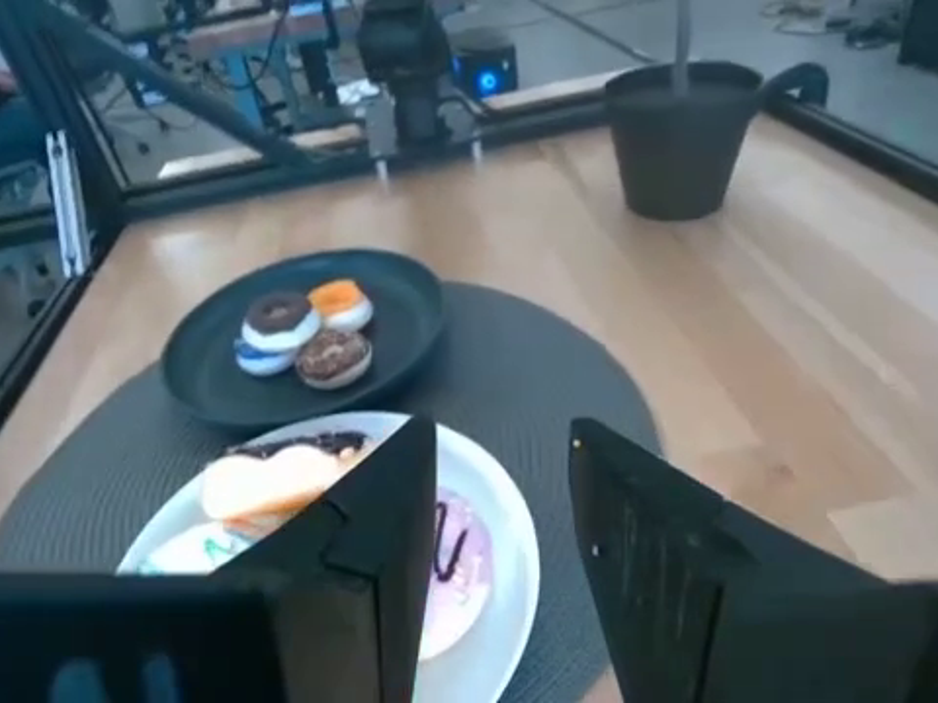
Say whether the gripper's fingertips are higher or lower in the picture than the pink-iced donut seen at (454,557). higher
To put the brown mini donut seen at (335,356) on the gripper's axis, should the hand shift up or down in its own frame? down
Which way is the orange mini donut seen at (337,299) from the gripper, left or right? left
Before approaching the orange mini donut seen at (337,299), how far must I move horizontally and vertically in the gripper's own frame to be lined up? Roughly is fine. left by 9 cm, down by 7 cm
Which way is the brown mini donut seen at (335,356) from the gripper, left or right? left
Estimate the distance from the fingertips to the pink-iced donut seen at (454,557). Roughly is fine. roughly 16 cm
